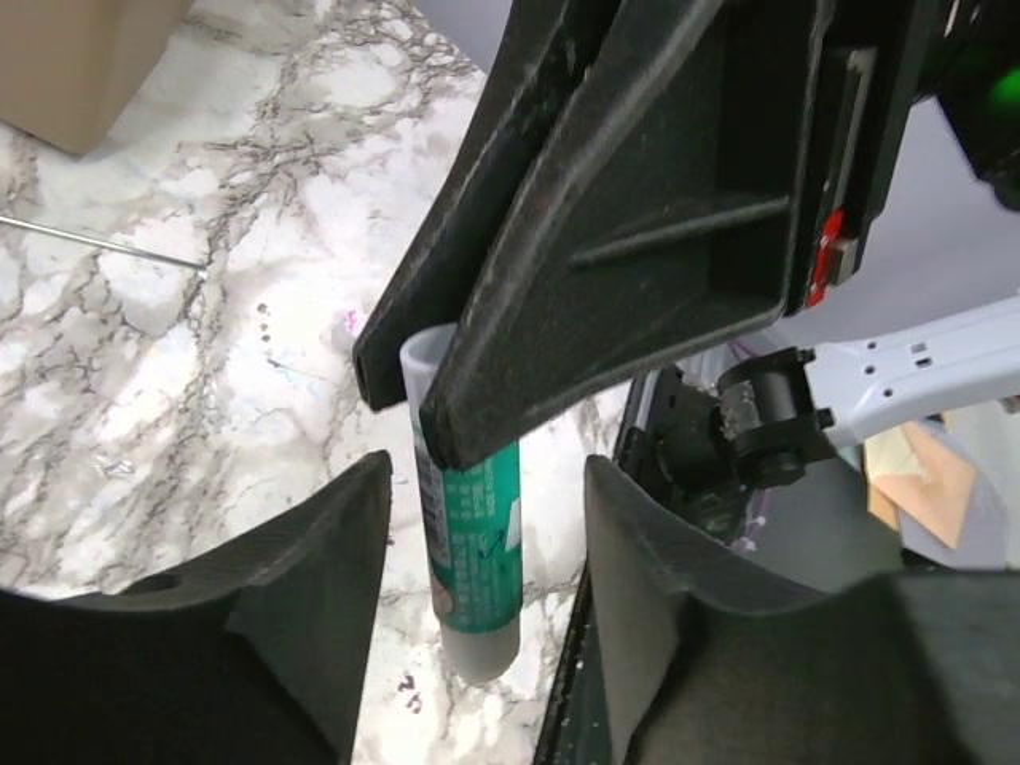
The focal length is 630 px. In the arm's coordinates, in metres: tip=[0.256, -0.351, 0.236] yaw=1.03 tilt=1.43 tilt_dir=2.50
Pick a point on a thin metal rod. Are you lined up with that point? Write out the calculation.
Thin metal rod: pixel (8, 222)
Where the gripper would land if lowered vertically: (487, 469)
Offset right in the picture ≈ -0.155 m
Offset up in the picture ≈ 0.171 m
Picture right, in the arm's axes = (cos(yaw), sin(yaw)) = (cos(1.03), sin(1.03)) = (0.515, 0.857)
Picture up, in the arm's axes = (-sin(yaw), cos(yaw)) = (-0.857, 0.515)
Move = offset right × picture right + offset up × picture up = -0.155 × (0.515, 0.857) + 0.171 × (-0.857, 0.515) = (-0.226, -0.045) m
Goal = tip + move = (0.256, -0.351) + (-0.226, -0.045) = (0.030, -0.396) m
Distance to move = √((-0.226)² + (-0.045)²) = 0.230 m
Lined up (within 0.02 m)? 0.230 ≥ 0.02, so no
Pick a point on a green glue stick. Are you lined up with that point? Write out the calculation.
Green glue stick: pixel (472, 506)
Where the gripper would land if lowered vertically: (487, 469)
Offset right in the picture ≈ -0.017 m
Offset up in the picture ≈ -0.020 m
Picture right, in the arm's axes = (cos(yaw), sin(yaw)) = (cos(1.03), sin(1.03)) = (0.515, 0.857)
Picture up, in the arm's axes = (-sin(yaw), cos(yaw)) = (-0.857, 0.515)
Move = offset right × picture right + offset up × picture up = -0.017 × (0.515, 0.857) + (-0.020) × (-0.857, 0.515) = (0.008, -0.025) m
Goal = tip + move = (0.256, -0.351) + (0.008, -0.025) = (0.264, -0.376) m
Distance to move = √(0.008² + (-0.025)²) = 0.026 m
Lined up (within 0.02 m)? 0.026 ≥ 0.02, so no
